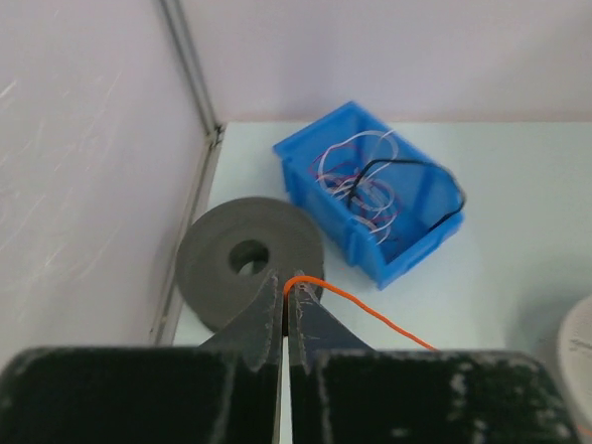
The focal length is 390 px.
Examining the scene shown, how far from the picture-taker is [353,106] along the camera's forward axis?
60.5 centimetres

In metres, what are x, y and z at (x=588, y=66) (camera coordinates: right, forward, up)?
(0.463, 0.629, 0.245)

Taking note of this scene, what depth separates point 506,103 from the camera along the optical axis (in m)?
0.69

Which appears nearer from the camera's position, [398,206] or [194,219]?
[398,206]

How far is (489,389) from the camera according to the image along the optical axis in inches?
1.27

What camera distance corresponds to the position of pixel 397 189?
2.046 feet

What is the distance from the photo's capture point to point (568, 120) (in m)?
0.71

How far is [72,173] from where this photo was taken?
0.41 m

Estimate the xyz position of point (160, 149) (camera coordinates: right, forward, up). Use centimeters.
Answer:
(-20.8, 60.2, 11.1)

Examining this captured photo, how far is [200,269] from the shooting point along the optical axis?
517 mm

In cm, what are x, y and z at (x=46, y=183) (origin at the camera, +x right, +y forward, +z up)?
(-24.0, 37.4, 3.7)

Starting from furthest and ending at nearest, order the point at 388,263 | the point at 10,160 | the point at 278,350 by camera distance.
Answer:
the point at 388,263
the point at 10,160
the point at 278,350

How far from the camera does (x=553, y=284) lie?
53.7 centimetres

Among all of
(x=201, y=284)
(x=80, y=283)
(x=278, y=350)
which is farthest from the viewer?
(x=201, y=284)

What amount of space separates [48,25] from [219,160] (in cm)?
36.9

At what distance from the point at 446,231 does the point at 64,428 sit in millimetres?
554

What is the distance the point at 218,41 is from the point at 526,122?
21.88 inches

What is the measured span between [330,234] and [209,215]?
178 millimetres

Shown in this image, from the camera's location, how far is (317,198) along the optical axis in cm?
53.4

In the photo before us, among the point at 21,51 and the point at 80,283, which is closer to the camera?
the point at 21,51

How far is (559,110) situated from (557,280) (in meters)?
0.34

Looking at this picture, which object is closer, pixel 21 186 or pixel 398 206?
pixel 21 186

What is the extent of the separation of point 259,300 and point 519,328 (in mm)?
511
